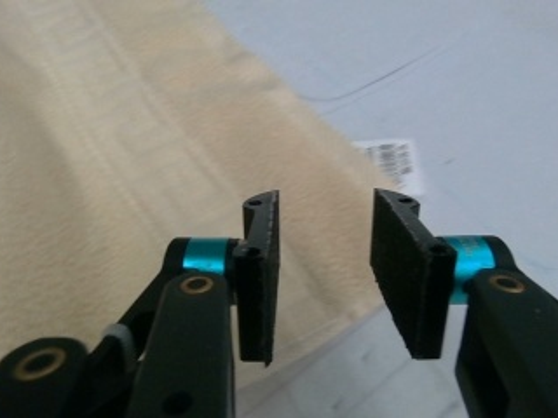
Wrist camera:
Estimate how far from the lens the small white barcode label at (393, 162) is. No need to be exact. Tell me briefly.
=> Close to 18 centimeters.
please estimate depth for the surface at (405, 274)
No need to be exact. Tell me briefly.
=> I'd estimate 8 centimeters.
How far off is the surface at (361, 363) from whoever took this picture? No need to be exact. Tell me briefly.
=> Looks like 13 centimeters.
